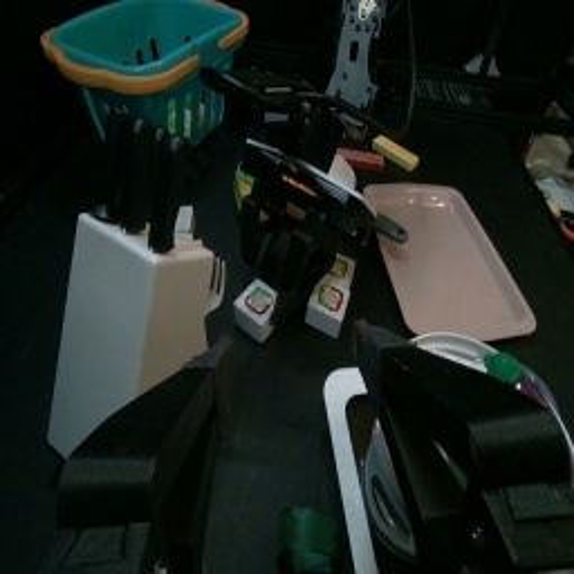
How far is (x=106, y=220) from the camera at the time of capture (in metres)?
0.23

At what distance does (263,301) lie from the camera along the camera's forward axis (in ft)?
1.20

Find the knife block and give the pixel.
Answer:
(126,315)

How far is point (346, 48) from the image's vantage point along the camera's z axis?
53.3 cm

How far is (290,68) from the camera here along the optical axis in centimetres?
70.1

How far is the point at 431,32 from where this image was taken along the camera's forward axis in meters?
0.68

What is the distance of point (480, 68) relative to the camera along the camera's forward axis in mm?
705

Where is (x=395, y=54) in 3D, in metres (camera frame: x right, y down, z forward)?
(0.207, -0.339, 0.671)

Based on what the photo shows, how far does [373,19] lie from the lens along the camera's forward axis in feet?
1.66

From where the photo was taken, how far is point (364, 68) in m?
0.54

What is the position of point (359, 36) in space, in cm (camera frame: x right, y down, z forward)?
(10.7, -28.2, 52.0)
